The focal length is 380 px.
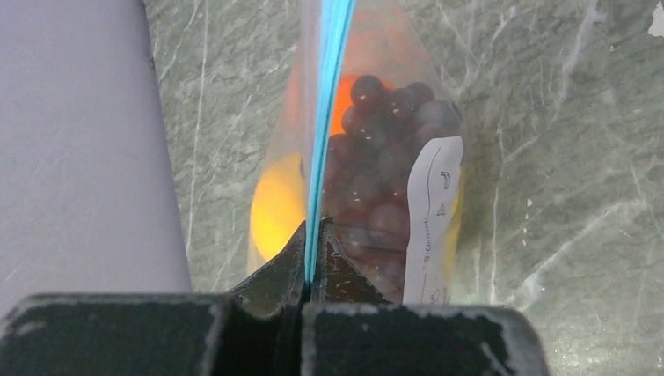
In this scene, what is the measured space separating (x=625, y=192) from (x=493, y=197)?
83mm

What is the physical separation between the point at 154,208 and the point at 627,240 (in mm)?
497

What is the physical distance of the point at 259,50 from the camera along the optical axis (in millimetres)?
412

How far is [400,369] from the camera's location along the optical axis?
0.100 feet

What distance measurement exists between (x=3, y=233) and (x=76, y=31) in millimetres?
259

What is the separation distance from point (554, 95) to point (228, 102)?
1.083ft

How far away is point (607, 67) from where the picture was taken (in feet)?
0.822

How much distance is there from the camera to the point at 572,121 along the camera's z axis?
0.262 meters

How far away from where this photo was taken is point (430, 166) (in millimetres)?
181

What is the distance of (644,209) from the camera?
24.4cm

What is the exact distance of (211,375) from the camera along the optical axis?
0.032 meters

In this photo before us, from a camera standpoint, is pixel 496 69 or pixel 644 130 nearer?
pixel 644 130

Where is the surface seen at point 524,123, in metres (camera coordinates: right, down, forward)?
(0.143, -0.048, 0.279)

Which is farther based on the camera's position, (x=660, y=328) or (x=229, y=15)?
(x=229, y=15)

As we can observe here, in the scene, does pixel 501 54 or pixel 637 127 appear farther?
pixel 501 54

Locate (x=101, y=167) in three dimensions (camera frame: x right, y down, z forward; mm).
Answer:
(-276, -24, 453)

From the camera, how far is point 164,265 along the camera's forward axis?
49.1 cm
